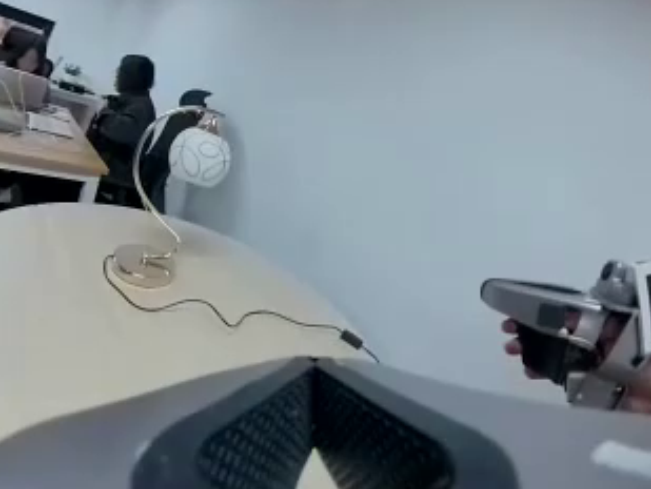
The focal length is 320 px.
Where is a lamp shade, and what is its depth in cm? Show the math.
Location: (199, 157)
Edge pixels: (170, 147), (228, 166)
Size in the image = √((228 - 170)² + (166 - 147)²) = 61 px
True size ≈ 12.0 cm
Distance = focal length · true size / size in the image = 320 · 12.0 / 61 = 63.0 cm
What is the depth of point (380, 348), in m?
1.14
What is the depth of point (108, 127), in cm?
130.6
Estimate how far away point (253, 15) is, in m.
1.80
